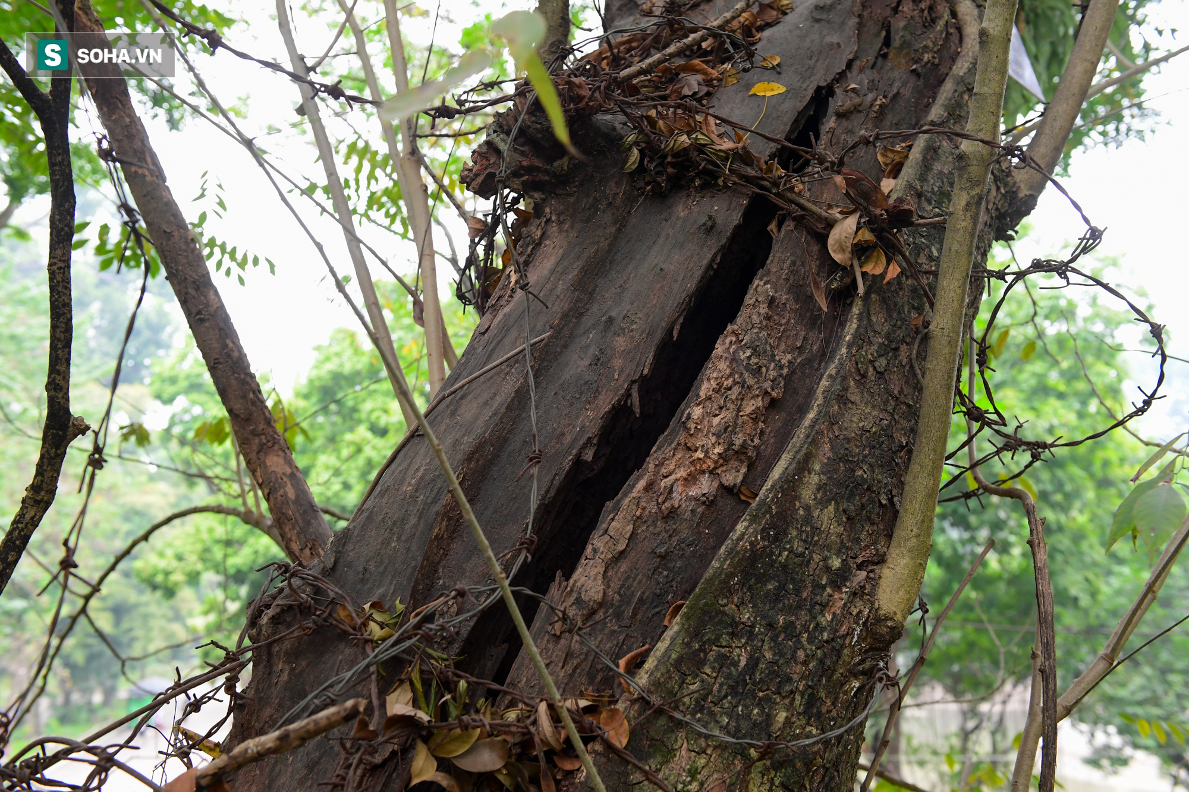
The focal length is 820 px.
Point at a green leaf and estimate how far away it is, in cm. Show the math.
Position in the image: (531, 65)
Endpoints: (511, 12), (571, 152)
Apparent span = sqrt((571 - 511)**2 + (152 - 12)**2) = 152 px
True span ~ 8.8 cm
Depth = focal length * true span / apparent span = 820 * 8.8 / 152 = 47.5 cm
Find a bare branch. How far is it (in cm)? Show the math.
Position in the image: (279, 741)
Endpoints: (194, 779), (366, 703)
Apparent span = sqrt((366 - 194)**2 + (779 - 703)**2) = 188 px
True span ~ 18.4 cm
Depth = focal length * true span / apparent span = 820 * 18.4 / 188 = 80.3 cm
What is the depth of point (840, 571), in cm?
116.8
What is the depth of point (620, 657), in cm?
112.9
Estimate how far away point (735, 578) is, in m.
1.110
